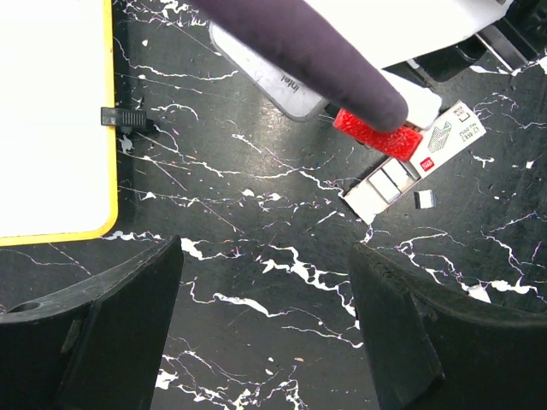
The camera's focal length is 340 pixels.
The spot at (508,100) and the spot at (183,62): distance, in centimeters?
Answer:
~25.3 centimeters
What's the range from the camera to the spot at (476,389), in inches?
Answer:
~2.4 inches
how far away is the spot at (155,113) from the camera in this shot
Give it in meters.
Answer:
~0.272 meters
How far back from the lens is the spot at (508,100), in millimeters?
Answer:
~251 millimeters
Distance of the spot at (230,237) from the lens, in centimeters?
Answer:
~27.7 centimeters
